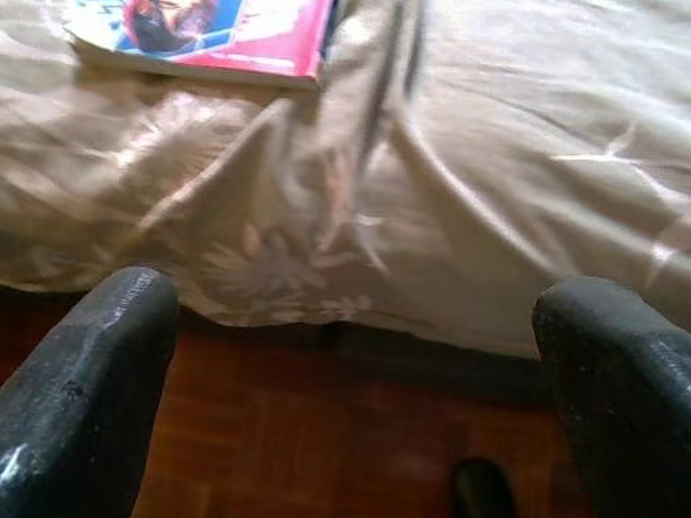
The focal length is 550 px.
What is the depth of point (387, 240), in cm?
30.3
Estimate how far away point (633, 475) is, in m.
0.071
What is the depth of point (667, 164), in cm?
28.6
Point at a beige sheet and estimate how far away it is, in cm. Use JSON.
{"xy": [528, 122], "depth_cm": 30.0}
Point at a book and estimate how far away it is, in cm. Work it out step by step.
Position in the image: (207, 12)
Edge pixels: (71, 16), (330, 16)
Size in pixels = 330 - 71 = 259 px
True size: about 15.8 cm
Distance = focal length * true size / size in pixels = 550 * 15.8 / 259 = 33.6 cm
